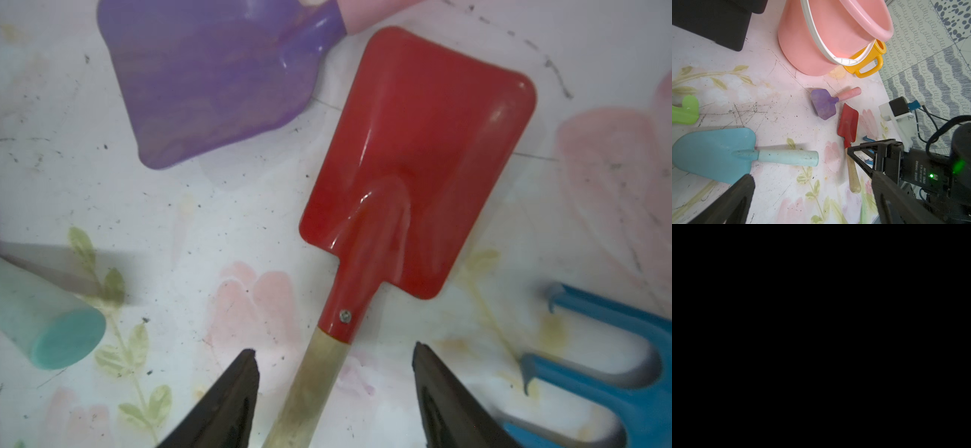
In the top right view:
Operator: Camera-to-light-blue trowel near <713, 153> range?
A: 0.159 meters
B: 0.243 meters
C: 0.104 meters
D: 0.068 meters
Robot: A
Operator: Camera-to-point <762, 210> range?
A: 0.309 meters
B: 0.184 meters
Robot: B
Operator: Camera-to-point <862, 128> range?
A: 0.219 meters
B: 0.413 meters
Robot: B
Operator: Camera-to-point <883, 216> range?
A: 0.043 meters
B: 0.090 meters
Robot: B
Operator: Camera-to-point <819, 178> range?
A: 0.141 meters
B: 0.260 meters
C: 0.076 meters
D: 0.480 meters
Robot: B
Operator: Camera-to-point <747, 167> range?
A: 0.381 meters
B: 0.181 meters
Robot: B
